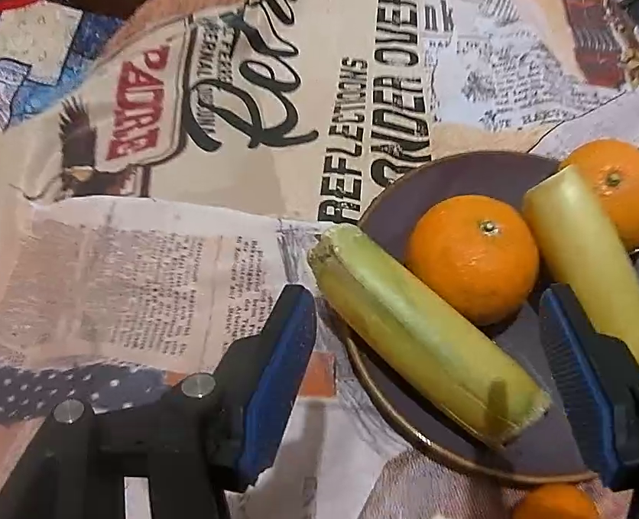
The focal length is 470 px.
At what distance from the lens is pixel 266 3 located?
39.6 centimetres

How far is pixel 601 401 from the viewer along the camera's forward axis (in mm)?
71

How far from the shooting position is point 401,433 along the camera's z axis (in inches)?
7.72

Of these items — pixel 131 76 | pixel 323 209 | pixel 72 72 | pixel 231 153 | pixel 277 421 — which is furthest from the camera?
pixel 72 72

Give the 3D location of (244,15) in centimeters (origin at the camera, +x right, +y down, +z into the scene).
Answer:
(-7.8, -21.4, 38.3)

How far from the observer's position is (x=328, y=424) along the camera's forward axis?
19.5 centimetres

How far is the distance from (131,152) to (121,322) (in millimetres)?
122

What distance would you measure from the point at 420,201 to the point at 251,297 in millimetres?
104

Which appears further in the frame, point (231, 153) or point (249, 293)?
point (231, 153)

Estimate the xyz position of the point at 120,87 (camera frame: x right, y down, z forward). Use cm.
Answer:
(-15.7, -11.9, 31.7)

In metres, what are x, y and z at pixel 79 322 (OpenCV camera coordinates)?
(-0.125, 0.036, 0.219)

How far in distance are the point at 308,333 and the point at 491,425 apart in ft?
0.302

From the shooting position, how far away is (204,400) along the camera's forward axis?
0.083 meters

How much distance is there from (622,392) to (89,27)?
919mm

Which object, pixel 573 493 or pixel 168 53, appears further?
pixel 168 53

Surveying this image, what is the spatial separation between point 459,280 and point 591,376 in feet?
0.391

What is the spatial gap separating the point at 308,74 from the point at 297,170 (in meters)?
0.141

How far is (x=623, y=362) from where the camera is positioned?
0.078 meters

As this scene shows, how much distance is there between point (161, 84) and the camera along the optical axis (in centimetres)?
33.2

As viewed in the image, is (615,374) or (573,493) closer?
(615,374)

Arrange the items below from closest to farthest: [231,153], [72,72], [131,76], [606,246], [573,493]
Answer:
1. [573,493]
2. [606,246]
3. [231,153]
4. [131,76]
5. [72,72]

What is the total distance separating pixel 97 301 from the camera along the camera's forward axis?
0.224 m

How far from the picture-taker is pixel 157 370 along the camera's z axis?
0.204 meters
